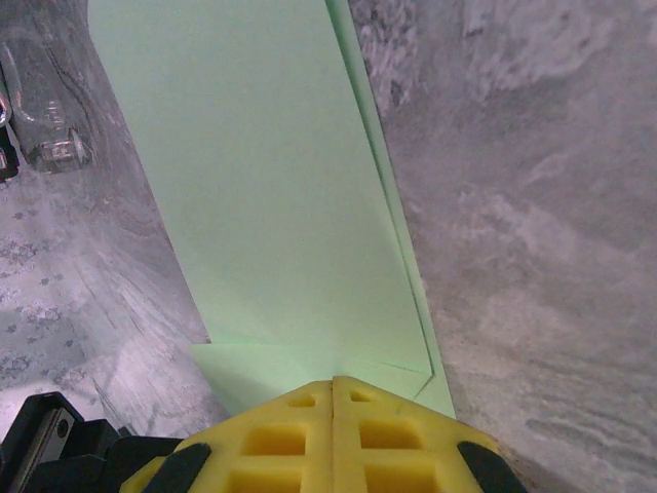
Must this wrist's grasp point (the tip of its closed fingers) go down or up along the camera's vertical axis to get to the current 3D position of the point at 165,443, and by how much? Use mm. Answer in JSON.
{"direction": "down", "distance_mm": 30}

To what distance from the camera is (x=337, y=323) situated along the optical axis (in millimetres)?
86

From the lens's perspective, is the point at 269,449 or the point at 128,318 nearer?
the point at 269,449

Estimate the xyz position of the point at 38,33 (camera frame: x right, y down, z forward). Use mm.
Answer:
(-152, -112, 208)

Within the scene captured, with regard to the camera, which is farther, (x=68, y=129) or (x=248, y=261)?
(x=68, y=129)

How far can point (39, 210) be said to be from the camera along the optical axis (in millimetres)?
484

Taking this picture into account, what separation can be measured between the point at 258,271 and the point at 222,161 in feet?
0.097

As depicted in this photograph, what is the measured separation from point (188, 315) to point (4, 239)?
667mm

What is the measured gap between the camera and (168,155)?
12.5 centimetres

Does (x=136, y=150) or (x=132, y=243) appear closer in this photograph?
(x=136, y=150)

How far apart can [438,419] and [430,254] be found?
0.101ft

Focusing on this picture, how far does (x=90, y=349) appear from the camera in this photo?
55.7cm

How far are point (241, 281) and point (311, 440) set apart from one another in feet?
0.196

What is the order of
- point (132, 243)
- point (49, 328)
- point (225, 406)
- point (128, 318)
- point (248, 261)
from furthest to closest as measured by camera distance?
point (49, 328) > point (128, 318) > point (132, 243) > point (225, 406) > point (248, 261)

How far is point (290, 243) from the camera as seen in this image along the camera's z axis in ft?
0.296

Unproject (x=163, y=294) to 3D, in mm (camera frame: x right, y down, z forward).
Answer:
(-77, 22, 185)

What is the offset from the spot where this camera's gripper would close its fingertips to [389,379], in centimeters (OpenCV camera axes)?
(1.1, -0.9, -1.4)

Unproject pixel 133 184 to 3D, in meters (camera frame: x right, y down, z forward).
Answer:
(-0.081, -0.026, 0.166)

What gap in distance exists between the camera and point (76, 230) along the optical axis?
318 millimetres

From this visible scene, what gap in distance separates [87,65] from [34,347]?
0.677m

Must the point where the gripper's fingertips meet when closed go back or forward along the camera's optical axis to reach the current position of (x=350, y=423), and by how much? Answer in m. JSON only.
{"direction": "back", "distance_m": 0.024}

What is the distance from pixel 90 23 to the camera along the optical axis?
14.3cm

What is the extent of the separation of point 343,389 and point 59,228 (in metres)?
0.420

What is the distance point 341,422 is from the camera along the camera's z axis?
70 millimetres

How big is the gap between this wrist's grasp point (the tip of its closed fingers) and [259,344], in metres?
0.036

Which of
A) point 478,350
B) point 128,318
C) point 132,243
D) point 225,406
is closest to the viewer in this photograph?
point 478,350

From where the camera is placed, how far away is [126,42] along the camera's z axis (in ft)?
0.404
